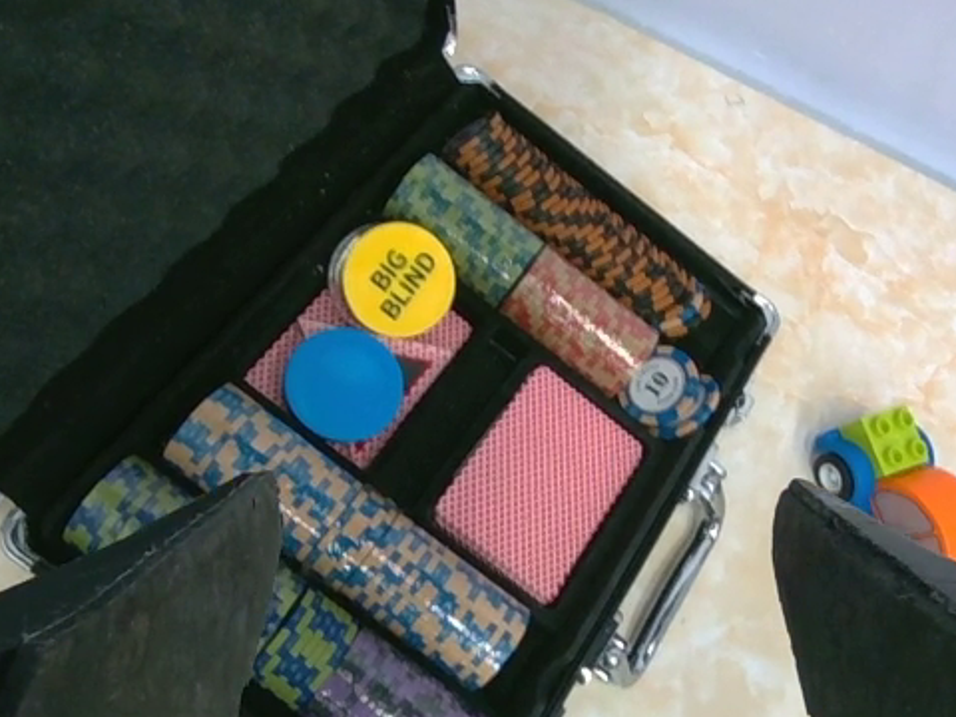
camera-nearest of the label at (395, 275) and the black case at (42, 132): the black case
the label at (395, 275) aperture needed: 49 millimeters
